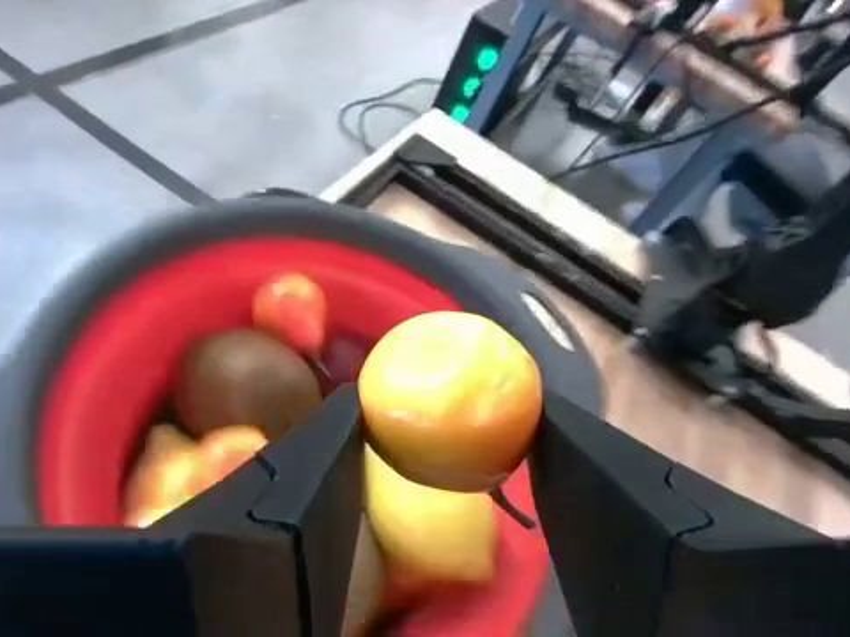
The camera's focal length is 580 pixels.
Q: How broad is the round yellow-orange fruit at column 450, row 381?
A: about 1.1 inches
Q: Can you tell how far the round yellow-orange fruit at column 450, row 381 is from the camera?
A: about 3.5 inches
